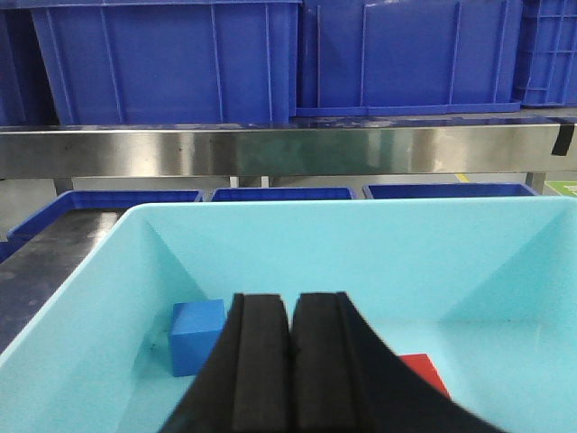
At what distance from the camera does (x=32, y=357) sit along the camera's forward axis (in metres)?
0.20

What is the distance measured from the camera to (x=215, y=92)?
59.1 cm

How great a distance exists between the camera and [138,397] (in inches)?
11.37

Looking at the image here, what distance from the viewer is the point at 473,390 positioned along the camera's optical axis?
28.7 cm

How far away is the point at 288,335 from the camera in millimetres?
93

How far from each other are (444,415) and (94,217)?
55.2cm

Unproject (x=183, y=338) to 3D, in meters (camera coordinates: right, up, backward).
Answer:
(-0.068, -0.089, -0.290)

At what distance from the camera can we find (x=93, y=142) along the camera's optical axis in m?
0.54

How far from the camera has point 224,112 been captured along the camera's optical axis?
599 mm

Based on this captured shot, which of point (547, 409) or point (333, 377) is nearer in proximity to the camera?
point (333, 377)

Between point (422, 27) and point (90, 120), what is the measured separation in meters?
0.49

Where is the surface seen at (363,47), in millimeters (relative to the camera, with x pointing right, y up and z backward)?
(114, 231, -668)

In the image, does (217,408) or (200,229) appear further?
(200,229)

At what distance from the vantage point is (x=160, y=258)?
334 mm

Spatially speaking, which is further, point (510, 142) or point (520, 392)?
point (510, 142)

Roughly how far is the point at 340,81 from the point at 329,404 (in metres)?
0.66

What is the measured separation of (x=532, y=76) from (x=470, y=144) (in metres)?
0.27

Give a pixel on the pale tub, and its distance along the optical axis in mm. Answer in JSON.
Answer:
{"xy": [82, 308], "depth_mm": 241}
